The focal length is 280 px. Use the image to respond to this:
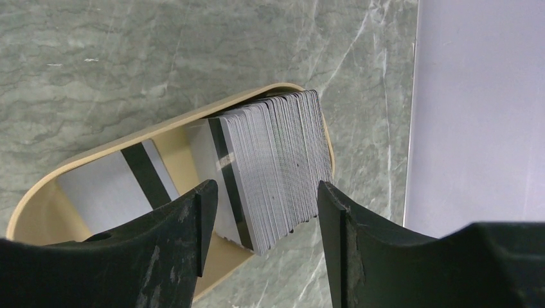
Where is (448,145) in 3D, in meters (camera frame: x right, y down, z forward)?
(0.230, -0.010, 0.372)

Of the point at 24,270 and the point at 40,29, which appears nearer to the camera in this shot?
the point at 24,270

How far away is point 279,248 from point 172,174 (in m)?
0.122

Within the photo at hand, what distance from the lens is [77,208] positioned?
159 mm

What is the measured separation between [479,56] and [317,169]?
0.290 m

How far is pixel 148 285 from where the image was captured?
0.071m

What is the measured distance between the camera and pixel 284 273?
26.0 cm

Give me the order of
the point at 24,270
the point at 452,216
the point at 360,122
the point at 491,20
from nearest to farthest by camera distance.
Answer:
the point at 24,270
the point at 360,122
the point at 491,20
the point at 452,216

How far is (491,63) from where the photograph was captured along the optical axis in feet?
1.072

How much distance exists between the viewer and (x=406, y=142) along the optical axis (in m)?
0.355

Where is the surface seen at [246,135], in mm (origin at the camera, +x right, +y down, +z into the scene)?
(-18, -10, 160)

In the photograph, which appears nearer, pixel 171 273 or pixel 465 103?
pixel 171 273

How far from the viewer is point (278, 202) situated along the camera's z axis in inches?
7.02

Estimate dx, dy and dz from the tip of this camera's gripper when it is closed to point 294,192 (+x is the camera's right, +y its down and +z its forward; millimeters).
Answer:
(17, 8, 36)

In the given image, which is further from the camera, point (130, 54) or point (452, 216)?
point (452, 216)

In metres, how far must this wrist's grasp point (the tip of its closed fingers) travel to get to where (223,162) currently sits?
0.035

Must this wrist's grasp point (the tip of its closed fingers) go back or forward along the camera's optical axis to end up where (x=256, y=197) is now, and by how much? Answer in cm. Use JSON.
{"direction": "forward", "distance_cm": 2.0}

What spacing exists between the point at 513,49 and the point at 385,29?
146mm

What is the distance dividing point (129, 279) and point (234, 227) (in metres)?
0.123

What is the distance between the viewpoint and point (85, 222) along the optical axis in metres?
0.161

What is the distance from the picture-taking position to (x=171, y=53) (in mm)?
185

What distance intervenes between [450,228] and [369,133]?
0.635ft

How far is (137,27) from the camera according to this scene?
172 mm

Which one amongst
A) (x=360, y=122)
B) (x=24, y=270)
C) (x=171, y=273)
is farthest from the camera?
(x=360, y=122)

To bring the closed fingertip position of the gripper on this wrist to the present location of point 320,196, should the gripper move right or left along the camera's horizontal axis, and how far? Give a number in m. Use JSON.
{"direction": "right", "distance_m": 0.026}

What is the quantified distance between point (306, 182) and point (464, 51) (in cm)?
30.7

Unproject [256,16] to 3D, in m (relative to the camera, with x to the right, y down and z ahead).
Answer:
(-0.017, -0.107, 0.217)
